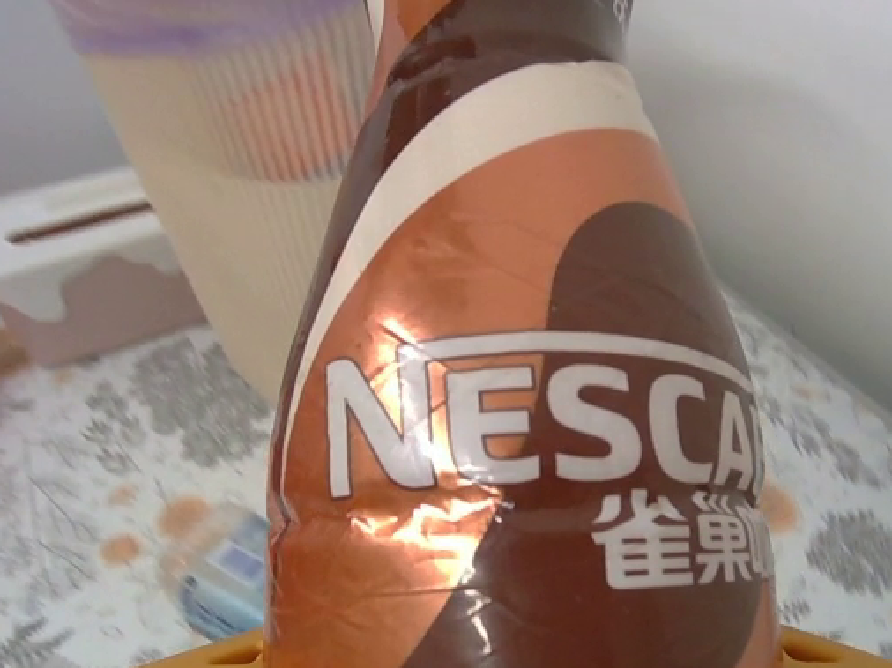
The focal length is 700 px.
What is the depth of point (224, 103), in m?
0.32
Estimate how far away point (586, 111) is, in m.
0.07
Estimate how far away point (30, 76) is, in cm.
58.0
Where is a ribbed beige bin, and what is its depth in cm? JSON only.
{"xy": [231, 83], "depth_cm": 30.9}
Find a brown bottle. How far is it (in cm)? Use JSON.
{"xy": [522, 633], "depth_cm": 5.5}
